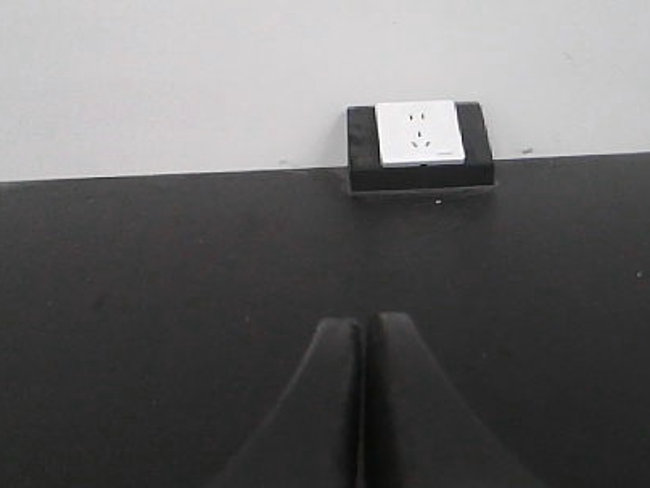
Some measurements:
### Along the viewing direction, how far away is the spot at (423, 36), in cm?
83.5 centimetres

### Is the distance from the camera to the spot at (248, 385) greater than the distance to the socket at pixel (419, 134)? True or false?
False

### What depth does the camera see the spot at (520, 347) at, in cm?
51.8 centimetres

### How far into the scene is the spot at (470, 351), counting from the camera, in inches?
20.3 inches

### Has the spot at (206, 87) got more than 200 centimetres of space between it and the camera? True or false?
False

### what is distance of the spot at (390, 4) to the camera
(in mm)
821 millimetres

